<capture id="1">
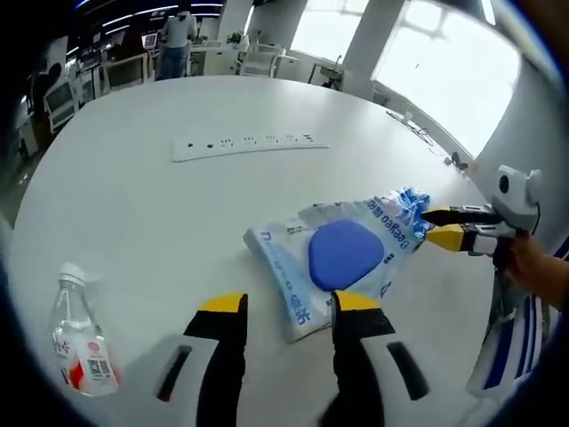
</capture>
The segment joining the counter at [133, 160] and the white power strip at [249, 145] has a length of 8 inches.
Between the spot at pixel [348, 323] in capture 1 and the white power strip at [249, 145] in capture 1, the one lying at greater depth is the white power strip at [249, 145] in capture 1.
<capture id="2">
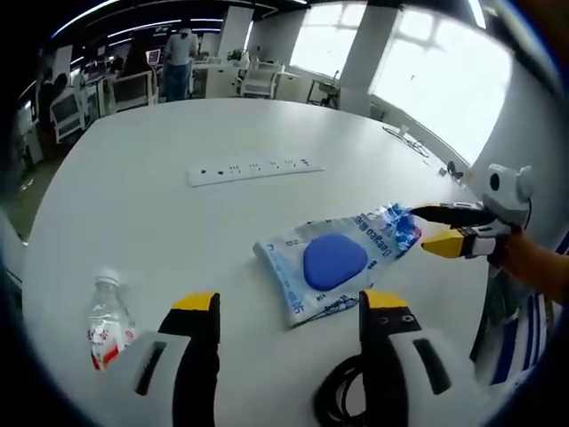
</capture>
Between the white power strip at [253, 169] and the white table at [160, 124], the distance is 14 inches.
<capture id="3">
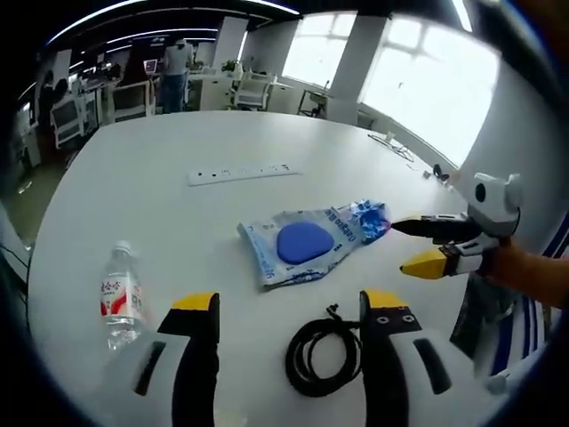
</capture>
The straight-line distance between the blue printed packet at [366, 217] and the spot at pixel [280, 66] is 188 inches.
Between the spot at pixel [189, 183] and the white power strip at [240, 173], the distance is 5 inches.
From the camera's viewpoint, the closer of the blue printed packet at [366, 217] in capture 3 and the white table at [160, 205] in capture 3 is the white table.
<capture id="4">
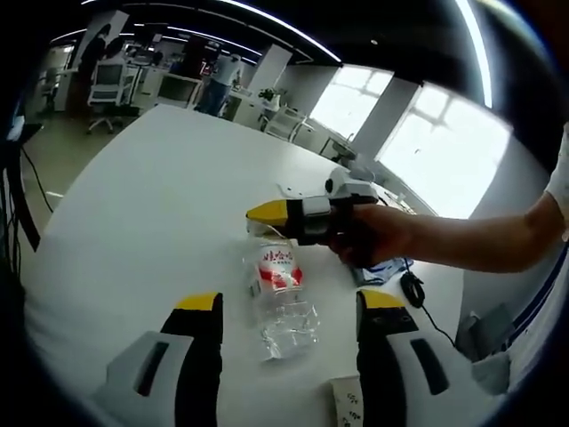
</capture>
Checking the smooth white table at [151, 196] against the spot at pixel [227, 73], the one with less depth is the smooth white table at [151, 196].
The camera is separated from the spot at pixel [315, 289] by 10 inches.
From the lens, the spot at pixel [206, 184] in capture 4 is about 13 inches away.
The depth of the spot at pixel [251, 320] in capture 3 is 8 inches.
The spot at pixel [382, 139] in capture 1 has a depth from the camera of 21 inches.
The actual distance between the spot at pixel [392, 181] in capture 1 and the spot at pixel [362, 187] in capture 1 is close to 5 inches.
